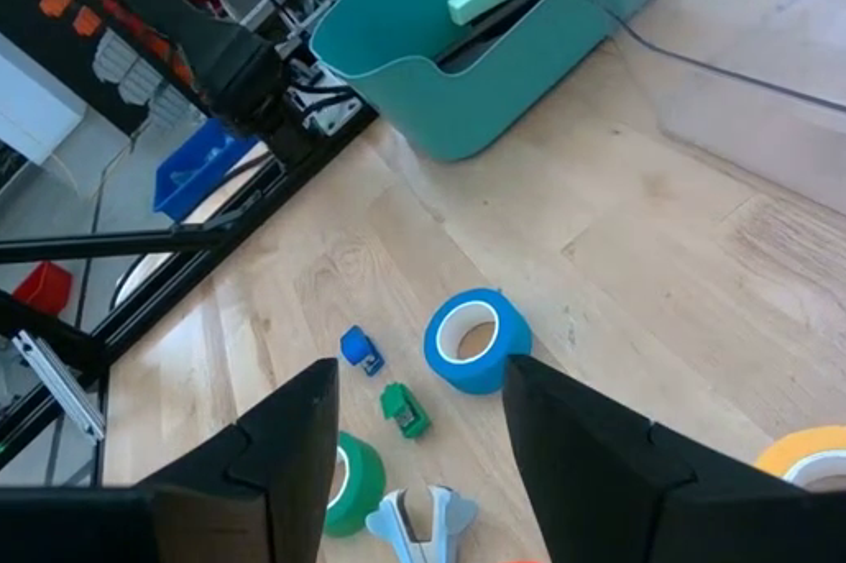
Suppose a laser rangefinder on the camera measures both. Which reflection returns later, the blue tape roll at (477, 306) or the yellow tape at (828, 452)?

the blue tape roll

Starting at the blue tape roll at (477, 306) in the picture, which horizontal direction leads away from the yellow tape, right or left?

left

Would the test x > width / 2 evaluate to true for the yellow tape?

yes

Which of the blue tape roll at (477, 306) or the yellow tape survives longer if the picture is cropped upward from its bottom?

the blue tape roll

